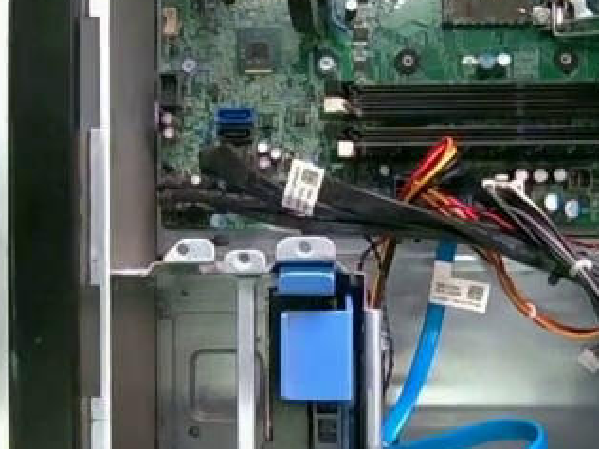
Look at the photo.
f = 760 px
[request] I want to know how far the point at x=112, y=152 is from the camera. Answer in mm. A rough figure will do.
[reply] 302
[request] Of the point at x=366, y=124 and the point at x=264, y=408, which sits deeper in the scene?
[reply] point at x=366, y=124
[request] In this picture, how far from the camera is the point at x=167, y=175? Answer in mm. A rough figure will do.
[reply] 361
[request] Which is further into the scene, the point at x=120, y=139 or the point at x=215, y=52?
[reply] point at x=215, y=52
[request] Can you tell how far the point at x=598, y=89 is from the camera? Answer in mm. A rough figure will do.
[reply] 354
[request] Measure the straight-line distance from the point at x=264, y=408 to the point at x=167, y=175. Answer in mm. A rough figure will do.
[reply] 166
